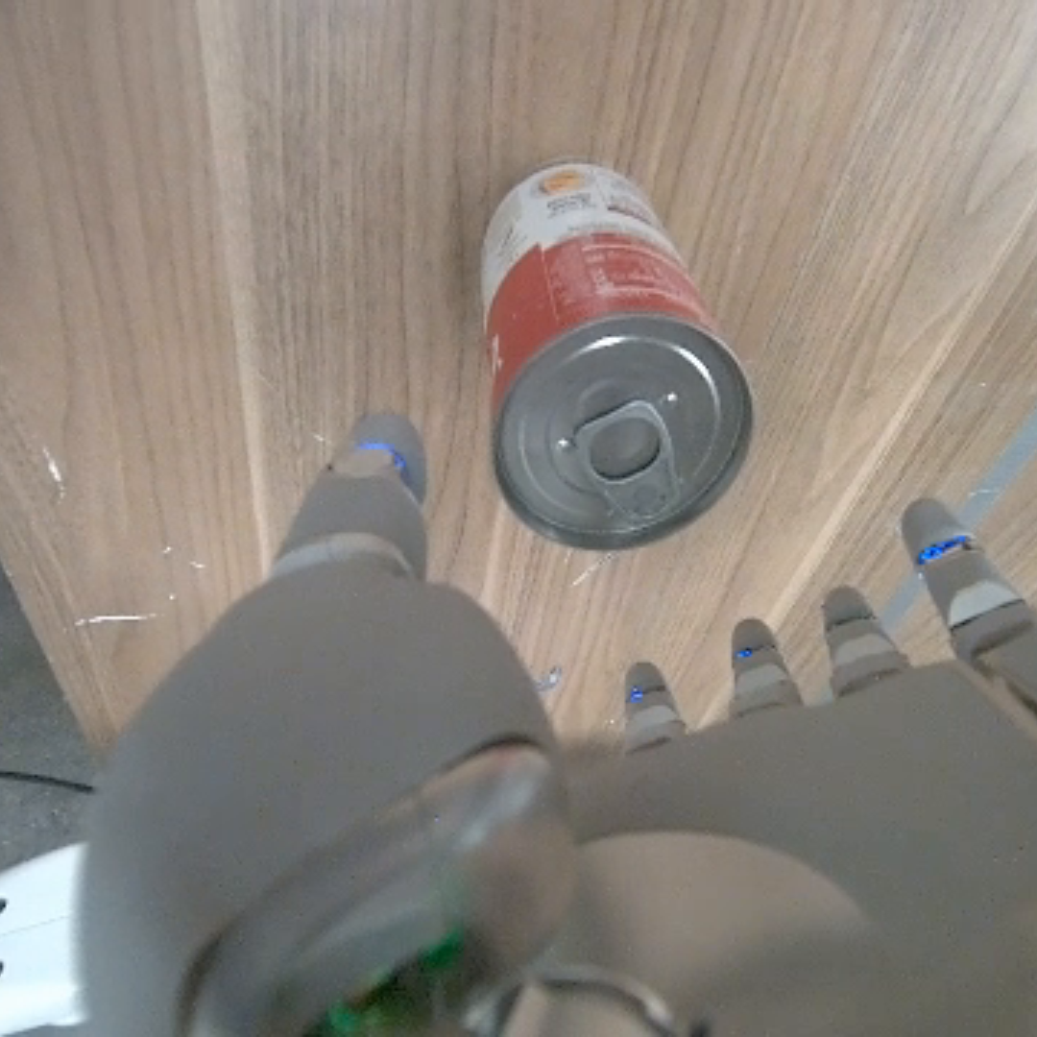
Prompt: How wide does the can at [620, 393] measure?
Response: about 57 mm

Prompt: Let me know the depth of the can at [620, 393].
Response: about 155 mm

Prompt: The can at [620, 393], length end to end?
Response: about 106 mm

